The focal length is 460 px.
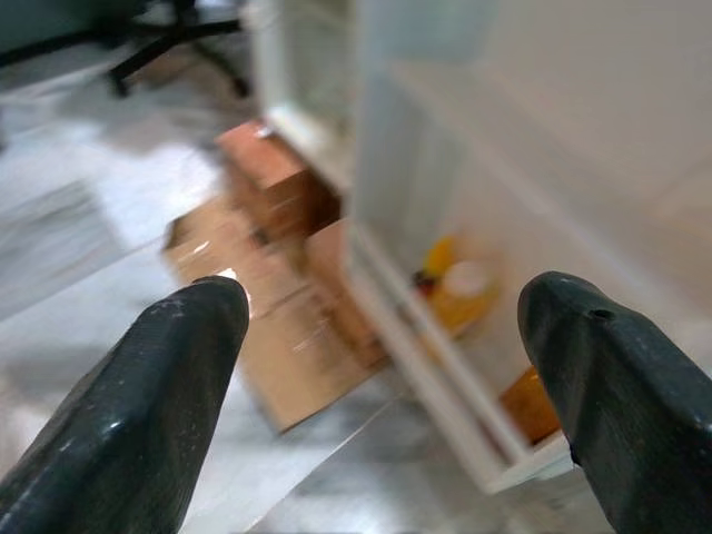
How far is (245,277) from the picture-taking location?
3.184 feet

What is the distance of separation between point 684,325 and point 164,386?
10.44 inches

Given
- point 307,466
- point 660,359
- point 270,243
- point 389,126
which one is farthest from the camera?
point 270,243

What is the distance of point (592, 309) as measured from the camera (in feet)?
0.253

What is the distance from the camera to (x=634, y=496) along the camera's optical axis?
6.6cm

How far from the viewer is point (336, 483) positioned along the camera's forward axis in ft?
2.506

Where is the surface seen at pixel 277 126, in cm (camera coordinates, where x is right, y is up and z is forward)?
(-16.4, 28.3, 92.3)

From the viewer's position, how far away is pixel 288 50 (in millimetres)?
862

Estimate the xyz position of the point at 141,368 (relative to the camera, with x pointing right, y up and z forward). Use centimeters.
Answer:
(-2.9, -1.4, 6.1)

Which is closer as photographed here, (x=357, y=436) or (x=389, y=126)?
(x=389, y=126)

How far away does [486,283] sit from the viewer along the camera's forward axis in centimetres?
44.8

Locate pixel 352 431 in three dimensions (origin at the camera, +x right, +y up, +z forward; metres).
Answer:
(-0.011, -0.299, 0.816)

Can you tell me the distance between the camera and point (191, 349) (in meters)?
0.070

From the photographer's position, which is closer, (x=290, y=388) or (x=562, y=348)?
(x=562, y=348)

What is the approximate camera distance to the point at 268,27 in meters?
0.816

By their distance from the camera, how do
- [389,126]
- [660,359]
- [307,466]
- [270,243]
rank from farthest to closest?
[270,243] > [307,466] > [389,126] > [660,359]

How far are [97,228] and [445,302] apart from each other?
2.956 feet

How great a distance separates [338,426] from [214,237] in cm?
50.4

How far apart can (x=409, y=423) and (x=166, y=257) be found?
2.037 feet

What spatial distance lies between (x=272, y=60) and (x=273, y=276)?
1.409 ft

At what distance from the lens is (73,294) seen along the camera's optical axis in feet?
3.059

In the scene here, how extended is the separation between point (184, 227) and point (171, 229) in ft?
0.088

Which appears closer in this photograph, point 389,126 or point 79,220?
point 389,126
